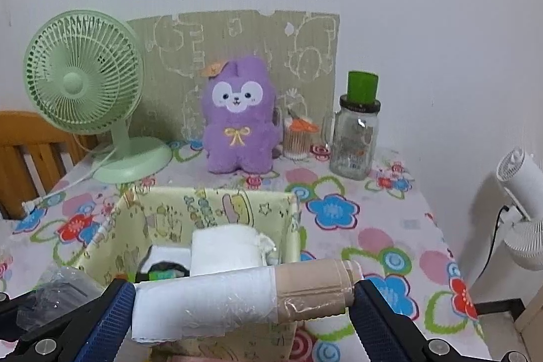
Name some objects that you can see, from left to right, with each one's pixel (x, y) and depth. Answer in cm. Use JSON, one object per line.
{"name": "clear plastic bag", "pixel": [59, 291], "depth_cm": 12.4}
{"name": "green fan", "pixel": [84, 69], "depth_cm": 38.0}
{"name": "white paper roll", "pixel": [232, 247], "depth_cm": 27.3}
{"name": "purple plush toy", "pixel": [238, 103], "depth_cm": 51.9}
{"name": "glass jar", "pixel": [351, 136], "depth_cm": 48.4}

